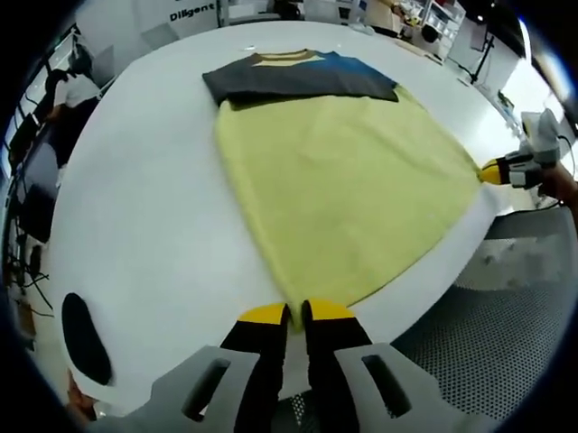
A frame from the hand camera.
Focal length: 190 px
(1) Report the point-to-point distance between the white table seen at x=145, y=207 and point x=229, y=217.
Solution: 9.3 cm.
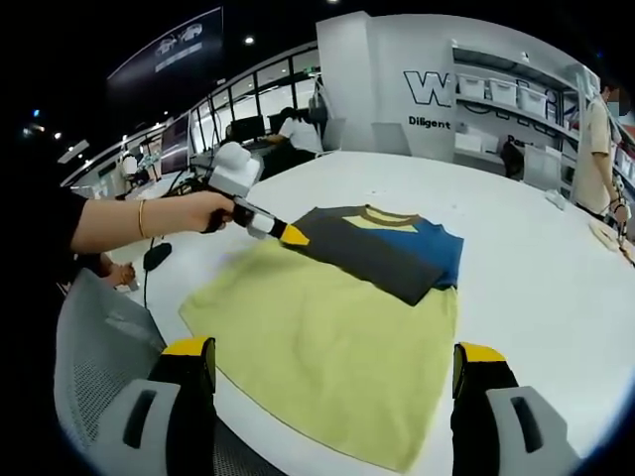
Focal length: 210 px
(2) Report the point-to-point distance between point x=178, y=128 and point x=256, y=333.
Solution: 77.9 cm.
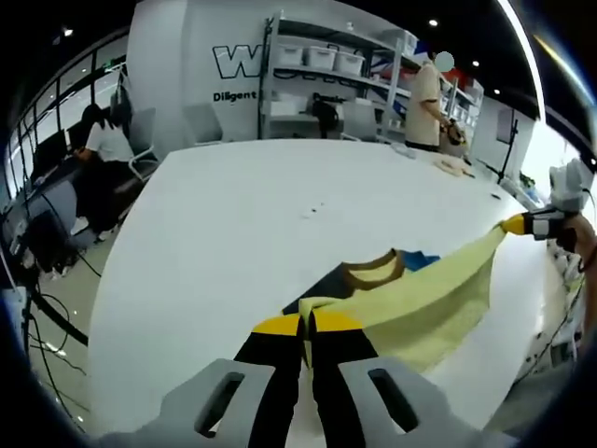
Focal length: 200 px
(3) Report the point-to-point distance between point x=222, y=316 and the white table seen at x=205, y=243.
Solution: 15.5 cm.
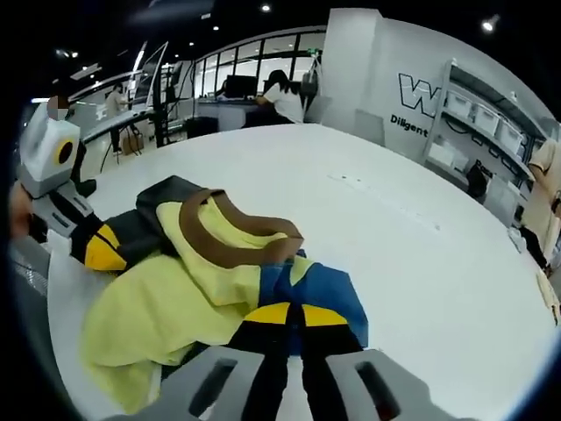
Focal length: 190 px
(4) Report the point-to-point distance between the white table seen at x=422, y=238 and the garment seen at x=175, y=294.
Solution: 33.6 cm.
